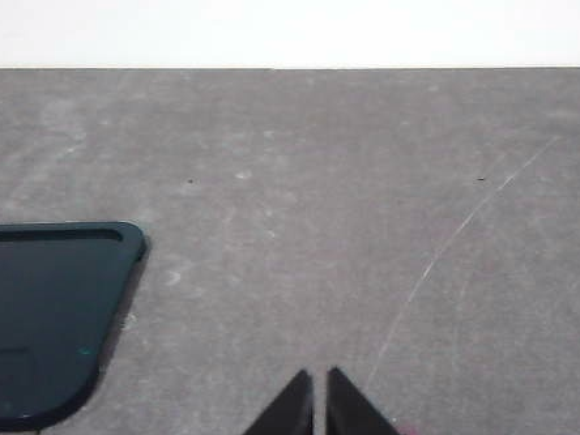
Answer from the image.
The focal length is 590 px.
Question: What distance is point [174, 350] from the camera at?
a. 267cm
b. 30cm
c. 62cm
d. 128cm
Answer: b

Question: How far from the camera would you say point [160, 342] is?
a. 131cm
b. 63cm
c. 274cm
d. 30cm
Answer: d

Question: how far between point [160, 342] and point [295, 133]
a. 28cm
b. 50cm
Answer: a

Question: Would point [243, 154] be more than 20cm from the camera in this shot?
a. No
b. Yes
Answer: b

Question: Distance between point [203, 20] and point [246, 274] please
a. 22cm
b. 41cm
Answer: b

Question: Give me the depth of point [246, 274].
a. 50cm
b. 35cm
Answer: b

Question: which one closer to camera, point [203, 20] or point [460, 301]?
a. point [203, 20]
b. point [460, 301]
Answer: b

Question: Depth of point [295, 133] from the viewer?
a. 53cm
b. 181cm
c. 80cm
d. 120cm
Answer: a

